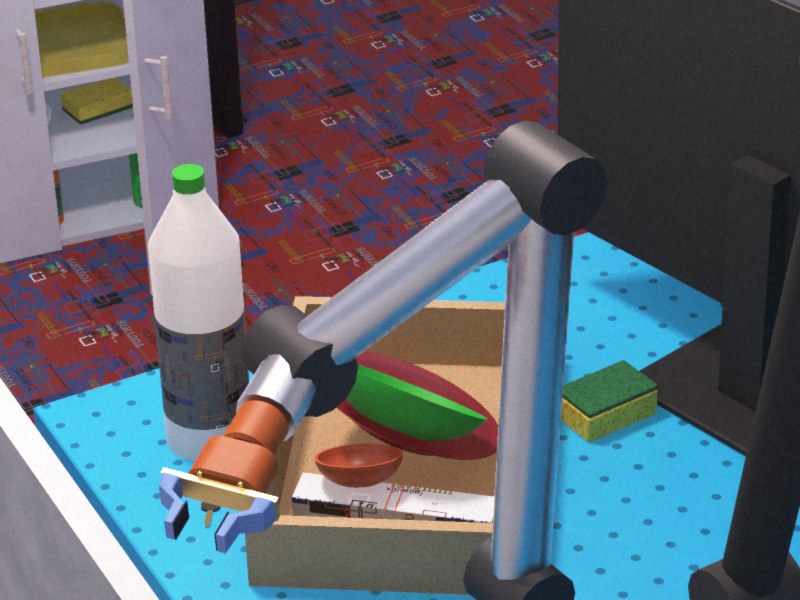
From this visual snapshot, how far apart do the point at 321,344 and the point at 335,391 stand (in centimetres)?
4.8

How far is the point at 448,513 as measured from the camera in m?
2.409

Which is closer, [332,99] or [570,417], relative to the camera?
[570,417]

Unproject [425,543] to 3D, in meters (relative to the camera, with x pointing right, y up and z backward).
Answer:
(0.023, -0.224, -2.344)

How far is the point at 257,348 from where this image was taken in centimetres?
205.3

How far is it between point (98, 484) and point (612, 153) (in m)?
0.627

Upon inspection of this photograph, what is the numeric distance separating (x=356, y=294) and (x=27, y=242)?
2200 millimetres

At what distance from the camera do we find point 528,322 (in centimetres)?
201.7

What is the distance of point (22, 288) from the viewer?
408.3 cm

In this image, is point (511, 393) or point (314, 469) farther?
point (314, 469)

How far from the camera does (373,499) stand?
2.430m

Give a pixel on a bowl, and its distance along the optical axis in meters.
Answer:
(410, 407), 2.387 meters

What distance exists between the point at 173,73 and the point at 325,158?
505 mm

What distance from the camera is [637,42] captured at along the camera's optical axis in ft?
8.340

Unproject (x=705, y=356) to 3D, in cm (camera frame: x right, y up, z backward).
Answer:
(32.0, -5.9, -266.8)

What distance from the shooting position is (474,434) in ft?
8.296

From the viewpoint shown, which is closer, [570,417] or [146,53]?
[570,417]

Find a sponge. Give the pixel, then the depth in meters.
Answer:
[608, 400], 2.561 meters

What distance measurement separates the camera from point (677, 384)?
2.628 m
